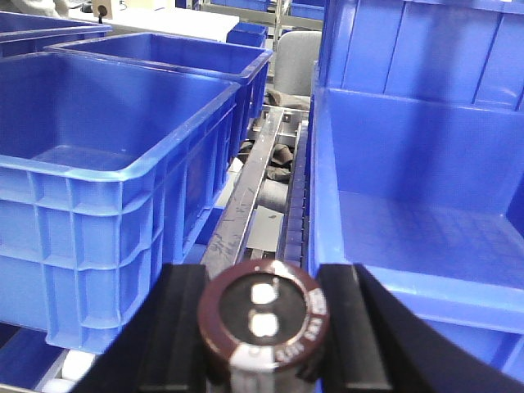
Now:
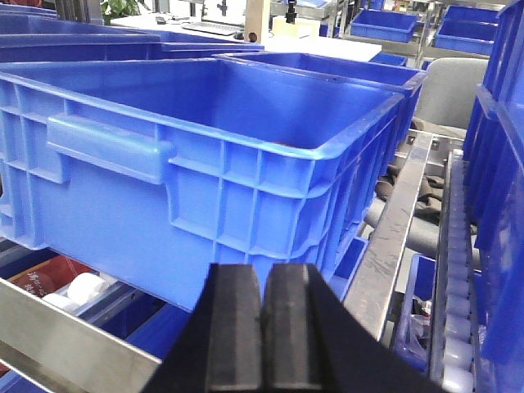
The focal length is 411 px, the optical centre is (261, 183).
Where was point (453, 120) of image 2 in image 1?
[306, 90]
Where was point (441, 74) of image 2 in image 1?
[291, 48]
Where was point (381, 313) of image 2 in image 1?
hidden
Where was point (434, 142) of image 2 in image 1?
[285, 116]
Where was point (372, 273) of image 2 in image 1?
[217, 255]
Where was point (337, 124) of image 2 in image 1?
[184, 113]
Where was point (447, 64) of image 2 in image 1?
[296, 37]
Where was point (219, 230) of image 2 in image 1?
[44, 252]
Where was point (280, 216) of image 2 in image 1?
[102, 232]
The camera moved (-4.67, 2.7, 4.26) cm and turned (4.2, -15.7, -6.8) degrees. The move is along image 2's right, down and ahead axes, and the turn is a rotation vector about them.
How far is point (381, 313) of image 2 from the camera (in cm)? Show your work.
Match in image 1: hidden, so can't triangulate
Depth by eye ≈ 36.2 cm
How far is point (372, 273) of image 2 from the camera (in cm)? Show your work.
Match in image 1: (217, 255)
Lens distortion: small
Corrected for the turn = (217, 255) rotated by (-4.2, 15.7, 6.8) degrees = (320, 288)
Disparity in x = 320 − 372 = -52 px
Pixels from centre = 320 − 261 = 59 px
Depth = (focal length × move right − pixels from centre × move ahead) / disparity = (411 × (-4.67) − 59 × 4.26) / (-52) = (-1919.37 − 251.34) / (-52) = -2170.71 / (-52) = 41.7 cm
